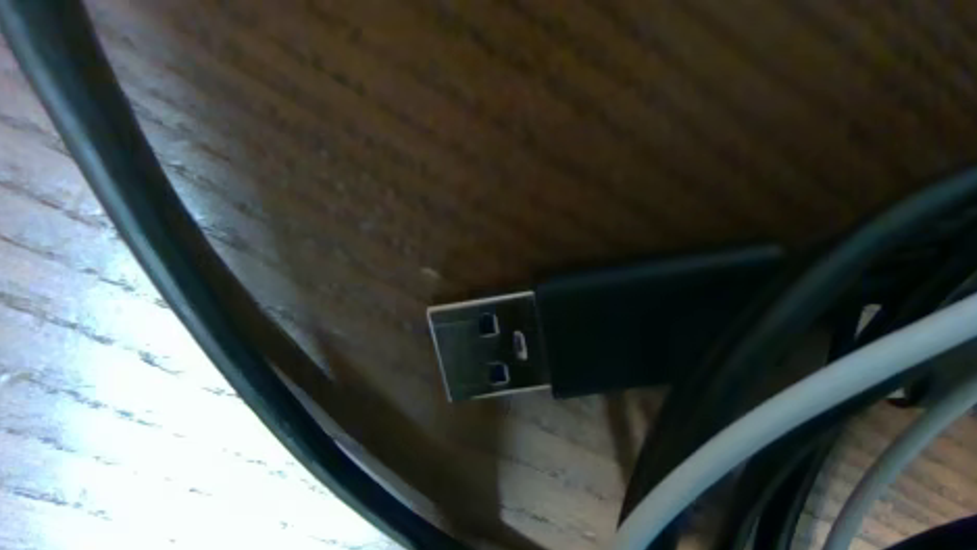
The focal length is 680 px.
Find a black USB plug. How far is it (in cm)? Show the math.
Location: (611, 330)
Opposite edges: (439, 358), (743, 306)
Span in pixels = sqrt((743 - 439)^2 + (358 - 306)^2) = 308 px
True span ≈ 3.7 cm
Depth = focal length * true span / span in pixels = 680 * 3.7 / 308 = 8.2 cm
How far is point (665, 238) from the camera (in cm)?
7.9
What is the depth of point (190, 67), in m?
0.062
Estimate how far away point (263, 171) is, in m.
0.068
